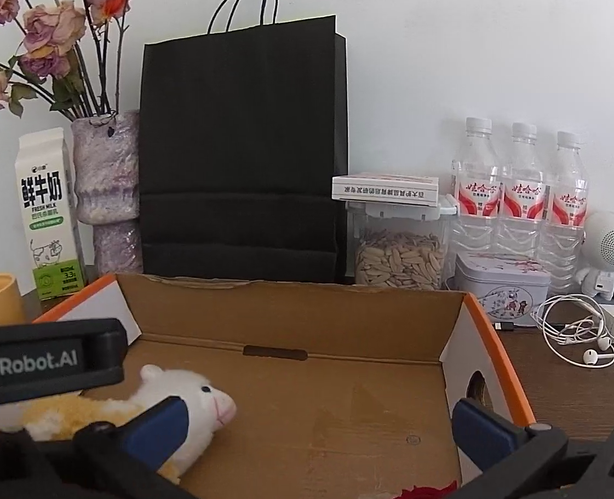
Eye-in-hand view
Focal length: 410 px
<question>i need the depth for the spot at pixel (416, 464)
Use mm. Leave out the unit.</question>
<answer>226</answer>
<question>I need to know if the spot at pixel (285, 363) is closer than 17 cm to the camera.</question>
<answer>No.</answer>
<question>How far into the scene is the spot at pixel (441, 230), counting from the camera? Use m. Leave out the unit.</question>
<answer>0.420</answer>
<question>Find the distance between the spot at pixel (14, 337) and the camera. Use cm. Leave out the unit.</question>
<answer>9.0</answer>
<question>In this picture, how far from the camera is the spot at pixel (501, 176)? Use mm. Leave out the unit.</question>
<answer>461</answer>
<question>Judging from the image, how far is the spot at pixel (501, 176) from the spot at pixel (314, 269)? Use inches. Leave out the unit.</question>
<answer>10.2</answer>
